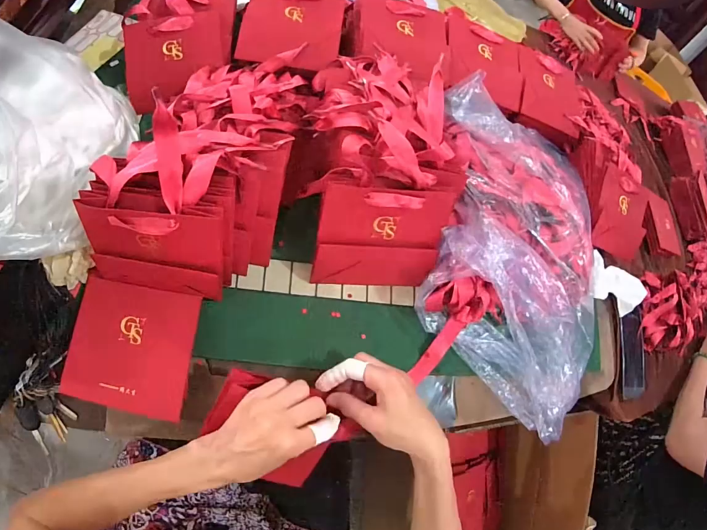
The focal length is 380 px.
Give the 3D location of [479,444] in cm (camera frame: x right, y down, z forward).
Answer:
(29.7, 39.2, 75.9)

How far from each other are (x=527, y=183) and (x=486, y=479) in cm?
63.8

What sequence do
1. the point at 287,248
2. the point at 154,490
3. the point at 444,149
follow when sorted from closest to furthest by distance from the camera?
the point at 154,490 → the point at 444,149 → the point at 287,248

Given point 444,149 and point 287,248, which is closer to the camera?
point 444,149

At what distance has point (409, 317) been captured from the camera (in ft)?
1.534

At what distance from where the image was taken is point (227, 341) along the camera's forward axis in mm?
408

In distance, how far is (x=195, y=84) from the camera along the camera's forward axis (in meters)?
0.385

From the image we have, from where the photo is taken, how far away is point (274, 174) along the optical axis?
0.385 metres

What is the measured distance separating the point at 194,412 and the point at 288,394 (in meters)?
0.147

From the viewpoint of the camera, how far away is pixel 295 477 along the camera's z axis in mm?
401

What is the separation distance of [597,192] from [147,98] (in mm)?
702

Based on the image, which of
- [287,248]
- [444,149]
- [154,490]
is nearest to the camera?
[154,490]

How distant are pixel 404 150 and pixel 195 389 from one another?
0.334m

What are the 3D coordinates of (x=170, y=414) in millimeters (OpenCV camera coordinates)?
(-184, 156, 341)

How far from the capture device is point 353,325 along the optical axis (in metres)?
0.447

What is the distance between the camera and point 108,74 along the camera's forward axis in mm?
462

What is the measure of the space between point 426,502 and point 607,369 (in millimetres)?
411

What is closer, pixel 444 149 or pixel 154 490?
pixel 154 490

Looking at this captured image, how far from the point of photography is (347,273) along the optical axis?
45.6cm

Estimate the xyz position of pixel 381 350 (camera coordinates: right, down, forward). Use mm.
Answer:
(35, 99, 443)

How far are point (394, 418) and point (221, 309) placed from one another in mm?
226

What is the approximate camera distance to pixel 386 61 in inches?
18.20
